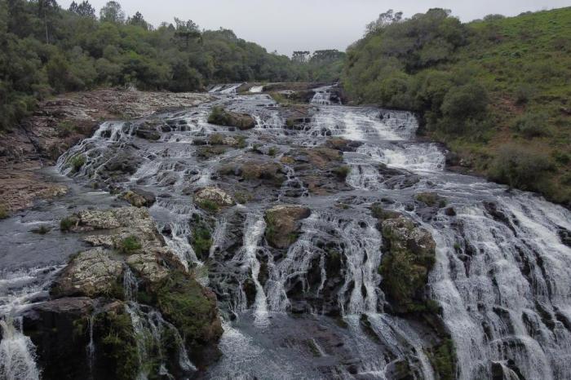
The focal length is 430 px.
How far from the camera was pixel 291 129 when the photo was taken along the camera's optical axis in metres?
33.0

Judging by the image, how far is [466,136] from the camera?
29.2 m

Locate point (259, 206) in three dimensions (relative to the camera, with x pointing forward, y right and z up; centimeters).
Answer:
(1892, -114, -74)

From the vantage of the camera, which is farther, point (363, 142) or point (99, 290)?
point (363, 142)

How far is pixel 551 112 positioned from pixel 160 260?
92.0 ft

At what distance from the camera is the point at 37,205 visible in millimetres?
18312

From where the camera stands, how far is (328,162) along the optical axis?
25188mm

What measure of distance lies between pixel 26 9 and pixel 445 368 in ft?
193

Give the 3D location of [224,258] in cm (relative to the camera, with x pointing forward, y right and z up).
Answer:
(1551, -220, -247)

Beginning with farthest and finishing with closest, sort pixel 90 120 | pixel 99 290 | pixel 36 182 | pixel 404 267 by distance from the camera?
pixel 90 120 → pixel 36 182 → pixel 404 267 → pixel 99 290

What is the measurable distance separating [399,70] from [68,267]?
1449 inches

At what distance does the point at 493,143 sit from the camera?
2755 centimetres

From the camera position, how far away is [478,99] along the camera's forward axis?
30.4 m

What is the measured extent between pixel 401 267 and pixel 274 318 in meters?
4.73

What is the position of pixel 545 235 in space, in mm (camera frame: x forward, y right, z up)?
(17375, 10545, -1837)

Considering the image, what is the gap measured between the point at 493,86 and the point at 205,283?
31487 millimetres

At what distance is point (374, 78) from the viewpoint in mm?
43844

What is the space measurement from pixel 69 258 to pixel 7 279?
5.26 feet

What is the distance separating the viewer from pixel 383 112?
3631 cm

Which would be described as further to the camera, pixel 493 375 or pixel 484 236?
pixel 484 236

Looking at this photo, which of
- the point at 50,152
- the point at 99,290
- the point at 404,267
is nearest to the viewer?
the point at 99,290

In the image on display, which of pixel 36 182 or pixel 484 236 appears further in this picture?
pixel 36 182

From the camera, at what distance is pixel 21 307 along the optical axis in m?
10.1
